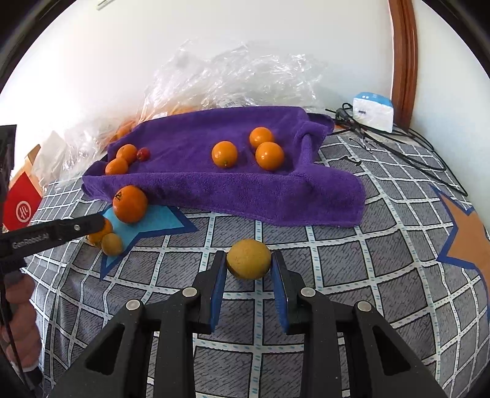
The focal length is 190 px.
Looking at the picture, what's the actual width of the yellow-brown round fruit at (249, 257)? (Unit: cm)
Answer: 2.6
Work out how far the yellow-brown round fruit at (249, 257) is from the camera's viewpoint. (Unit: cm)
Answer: 10.4
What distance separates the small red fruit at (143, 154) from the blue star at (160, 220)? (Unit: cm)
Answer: 14.6
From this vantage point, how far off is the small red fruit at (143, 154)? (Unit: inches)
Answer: 10.1
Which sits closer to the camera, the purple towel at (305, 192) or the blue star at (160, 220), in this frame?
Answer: purple towel
